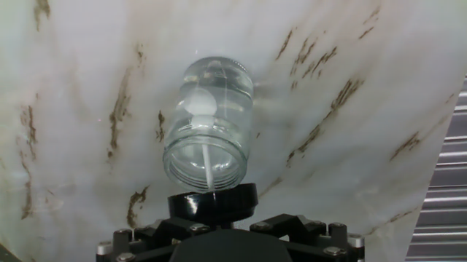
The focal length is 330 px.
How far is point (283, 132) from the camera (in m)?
0.34
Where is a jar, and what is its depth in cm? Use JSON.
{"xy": [206, 141], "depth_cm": 21.3}
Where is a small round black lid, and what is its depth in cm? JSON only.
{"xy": [217, 207], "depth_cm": 21.0}
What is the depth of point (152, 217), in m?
0.46
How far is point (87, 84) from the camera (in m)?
0.31
